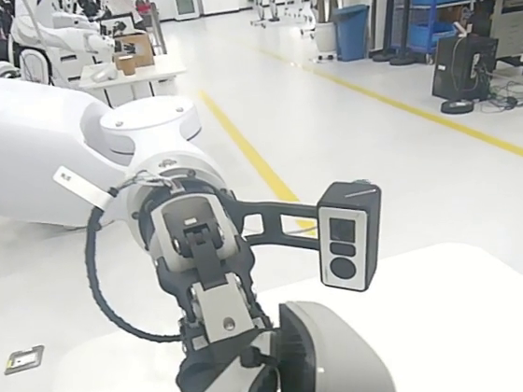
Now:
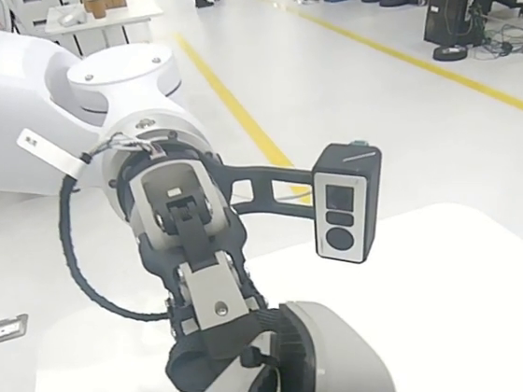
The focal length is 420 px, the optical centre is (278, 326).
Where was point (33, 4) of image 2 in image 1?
[69, 62]
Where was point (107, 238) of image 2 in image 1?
[128, 272]
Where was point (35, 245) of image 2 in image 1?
[57, 279]
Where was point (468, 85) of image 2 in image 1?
[474, 135]
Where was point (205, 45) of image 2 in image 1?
[225, 98]
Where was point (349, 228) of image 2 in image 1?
[351, 258]
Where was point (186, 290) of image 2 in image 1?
[197, 307]
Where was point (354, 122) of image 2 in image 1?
[362, 168]
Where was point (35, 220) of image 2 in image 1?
[59, 257]
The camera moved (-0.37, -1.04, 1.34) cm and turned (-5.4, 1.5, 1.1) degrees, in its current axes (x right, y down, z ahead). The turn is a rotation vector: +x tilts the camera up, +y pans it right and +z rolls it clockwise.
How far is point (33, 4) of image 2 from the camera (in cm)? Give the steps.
In image 1: (69, 62)
Lens distortion: small
Corrected for the turn = (69, 62) rotated by (5.4, -1.5, -1.1) degrees = (34, 3)
Shift in x = 34 − 33 = 1 px, too small to triangulate
Estimated depth ≈ 218.9 cm
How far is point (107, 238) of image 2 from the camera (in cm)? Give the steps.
In image 1: (128, 272)
Lens distortion: small
Corrected for the turn = (128, 272) rotated by (5.4, -1.5, -1.1) degrees = (111, 233)
Shift in y = 233 − 238 = -5 px, too small to triangulate
Estimated depth ≈ 187.1 cm
